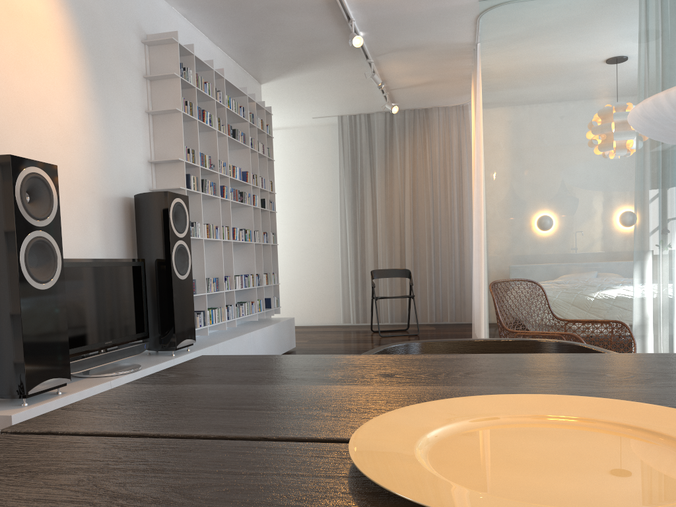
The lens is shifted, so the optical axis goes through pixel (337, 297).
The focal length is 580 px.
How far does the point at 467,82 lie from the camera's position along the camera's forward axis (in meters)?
6.39

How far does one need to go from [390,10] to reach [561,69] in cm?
136

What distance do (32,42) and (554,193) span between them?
11.5ft

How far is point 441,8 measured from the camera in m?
4.49

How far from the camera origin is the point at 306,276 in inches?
323

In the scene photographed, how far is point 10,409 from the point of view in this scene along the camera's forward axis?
7.57 feet

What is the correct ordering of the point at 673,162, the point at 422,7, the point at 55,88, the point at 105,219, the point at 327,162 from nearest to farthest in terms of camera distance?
the point at 55,88, the point at 105,219, the point at 673,162, the point at 422,7, the point at 327,162

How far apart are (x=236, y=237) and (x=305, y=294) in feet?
11.2

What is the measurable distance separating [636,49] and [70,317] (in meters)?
4.14

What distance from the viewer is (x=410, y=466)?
0.47m

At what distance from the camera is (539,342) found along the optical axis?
1.29 meters

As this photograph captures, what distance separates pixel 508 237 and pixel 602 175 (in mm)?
796

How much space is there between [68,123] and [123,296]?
0.97 meters

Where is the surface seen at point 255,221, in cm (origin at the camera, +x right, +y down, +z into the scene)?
(-77, -71, 543)

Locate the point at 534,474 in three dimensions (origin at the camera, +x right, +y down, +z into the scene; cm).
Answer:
(16, 14, 47)

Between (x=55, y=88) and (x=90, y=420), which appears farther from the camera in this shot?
(x=55, y=88)

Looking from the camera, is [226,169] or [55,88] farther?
[226,169]

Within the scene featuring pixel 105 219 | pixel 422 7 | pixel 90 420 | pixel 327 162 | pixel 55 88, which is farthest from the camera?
pixel 327 162

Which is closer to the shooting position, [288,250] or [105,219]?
[105,219]

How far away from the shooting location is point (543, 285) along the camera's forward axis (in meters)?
4.42

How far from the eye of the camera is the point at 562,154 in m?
4.33

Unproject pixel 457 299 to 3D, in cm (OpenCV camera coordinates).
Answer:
(152, 3, 747)

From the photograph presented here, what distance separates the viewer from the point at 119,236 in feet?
11.7
